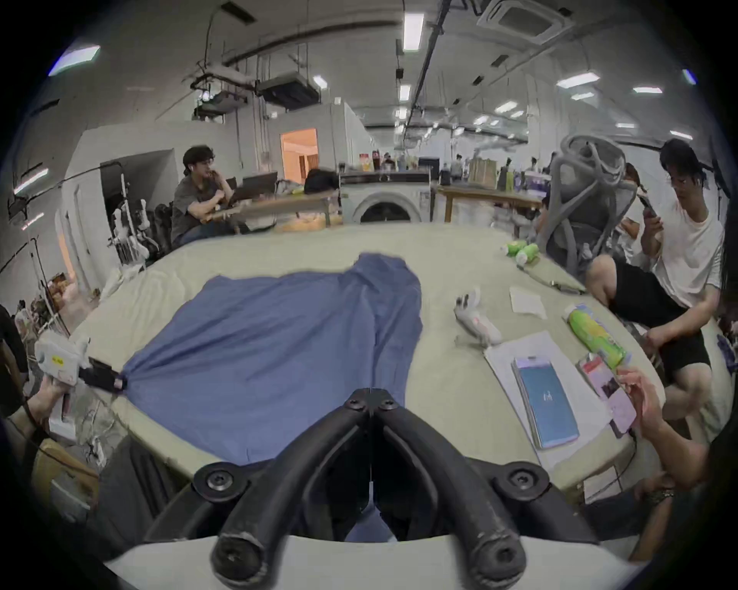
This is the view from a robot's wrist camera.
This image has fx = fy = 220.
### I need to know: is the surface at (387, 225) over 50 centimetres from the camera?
Yep.

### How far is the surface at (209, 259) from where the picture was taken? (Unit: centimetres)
From where the picture was taken, the surface at (209, 259) is about 82.2 centimetres away.

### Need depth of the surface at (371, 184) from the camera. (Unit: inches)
Seen from the camera, the surface at (371, 184) lies at a depth of 50.7 inches.

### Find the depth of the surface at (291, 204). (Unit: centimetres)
The depth of the surface at (291, 204) is 124.0 centimetres.

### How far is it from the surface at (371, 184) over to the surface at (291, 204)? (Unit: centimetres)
Measured in 3D, the distance from the surface at (371, 184) to the surface at (291, 204) is 52.4 centimetres.

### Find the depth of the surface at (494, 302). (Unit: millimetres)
The surface at (494, 302) lies at roughly 435 millimetres from the camera.

